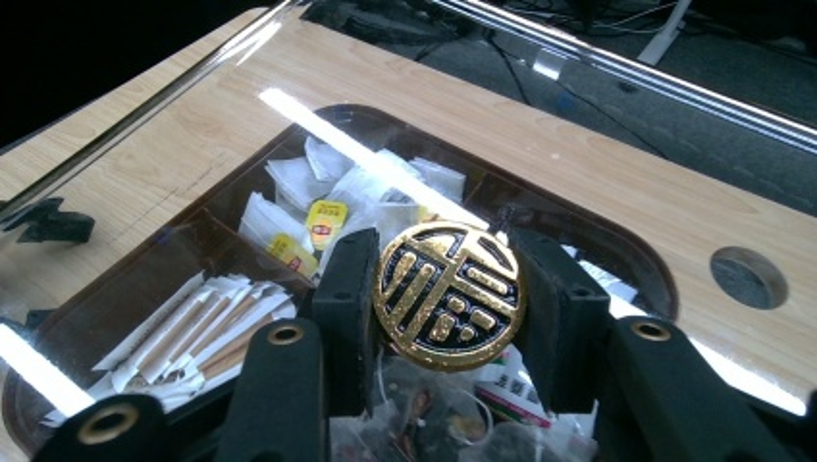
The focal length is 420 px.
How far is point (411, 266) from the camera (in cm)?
9.1
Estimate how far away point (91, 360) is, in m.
0.22
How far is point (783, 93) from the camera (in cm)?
142.2
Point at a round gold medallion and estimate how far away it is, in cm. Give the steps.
Pixel: (449, 293)
Endpoints: (449, 222), (449, 370)
Size in pixels = 370 - 222 = 148 px
Actual size: about 3.2 cm
Depth = focal length * actual size / size in pixels = 420 * 3.2 / 148 = 9.1 cm
